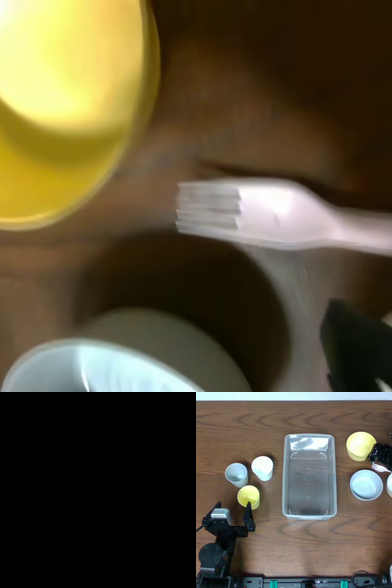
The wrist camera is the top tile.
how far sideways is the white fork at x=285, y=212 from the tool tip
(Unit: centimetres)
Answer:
Just about 5.2 cm right.
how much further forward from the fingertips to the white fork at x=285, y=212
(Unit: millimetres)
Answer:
Close to 50 mm.
